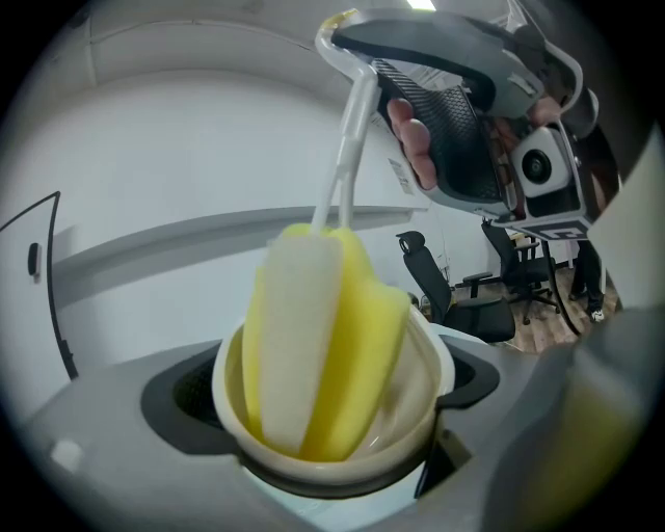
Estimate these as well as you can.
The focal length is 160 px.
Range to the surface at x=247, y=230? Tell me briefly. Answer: Depth: 906 mm.
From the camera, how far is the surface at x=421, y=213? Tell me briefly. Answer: The surface at x=421, y=213 sits about 2506 mm away.
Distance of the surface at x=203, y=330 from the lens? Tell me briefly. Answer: It's roughly 635 mm from the lens.
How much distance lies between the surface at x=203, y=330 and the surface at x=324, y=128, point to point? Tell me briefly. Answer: Around 2021 mm.
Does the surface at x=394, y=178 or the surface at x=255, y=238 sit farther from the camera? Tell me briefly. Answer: The surface at x=394, y=178 lies farther out.
